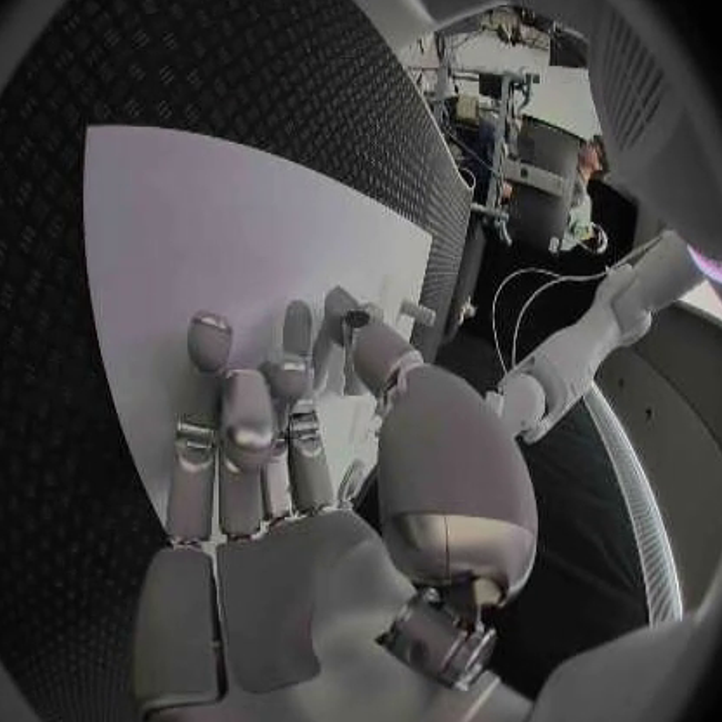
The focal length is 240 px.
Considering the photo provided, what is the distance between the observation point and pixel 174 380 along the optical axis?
84 mm

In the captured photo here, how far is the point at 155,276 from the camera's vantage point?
6.5 centimetres

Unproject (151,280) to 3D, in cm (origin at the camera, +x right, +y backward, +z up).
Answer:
(-8.0, -6.4, 2.7)

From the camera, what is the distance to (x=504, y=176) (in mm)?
922

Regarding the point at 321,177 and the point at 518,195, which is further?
the point at 518,195

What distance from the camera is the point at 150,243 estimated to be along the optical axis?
0.197 ft

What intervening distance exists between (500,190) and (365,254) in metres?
1.265

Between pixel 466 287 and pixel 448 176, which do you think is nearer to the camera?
pixel 448 176

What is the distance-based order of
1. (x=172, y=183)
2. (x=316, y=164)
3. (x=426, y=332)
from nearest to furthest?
(x=172, y=183), (x=316, y=164), (x=426, y=332)

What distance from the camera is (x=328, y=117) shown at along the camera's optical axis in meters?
0.114

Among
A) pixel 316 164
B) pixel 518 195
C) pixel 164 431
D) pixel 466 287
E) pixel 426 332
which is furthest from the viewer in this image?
pixel 466 287

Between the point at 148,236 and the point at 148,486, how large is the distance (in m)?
0.097

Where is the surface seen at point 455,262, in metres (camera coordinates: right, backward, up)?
(0.268, -0.608, 0.220)

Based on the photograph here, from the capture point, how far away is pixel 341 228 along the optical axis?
0.511 ft

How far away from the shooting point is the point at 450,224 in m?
0.449

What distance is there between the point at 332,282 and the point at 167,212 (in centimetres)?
11.5

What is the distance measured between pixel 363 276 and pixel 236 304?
0.395 ft

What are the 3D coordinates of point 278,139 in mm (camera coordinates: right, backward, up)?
(-39, -94, 92)

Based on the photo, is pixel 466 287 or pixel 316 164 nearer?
pixel 316 164

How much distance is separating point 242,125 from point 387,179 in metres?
0.150

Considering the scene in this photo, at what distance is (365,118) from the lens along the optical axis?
0.141m

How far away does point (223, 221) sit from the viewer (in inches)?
3.33

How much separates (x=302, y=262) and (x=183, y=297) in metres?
0.074
